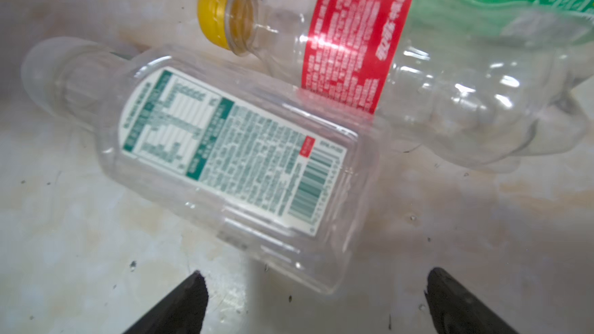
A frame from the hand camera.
<question>quick one: wrist camera frame, up or down for the fingers to point at the red-labelled bottle at column 352, row 47
Tell me briefly.</question>
<answer>It's up.</answer>
<question>how far away is the red-labelled bottle at column 352, row 47 from the camera in this shot
No need to be exact. Tell me briefly.</question>
<answer>Its depth is about 8 centimetres.</answer>
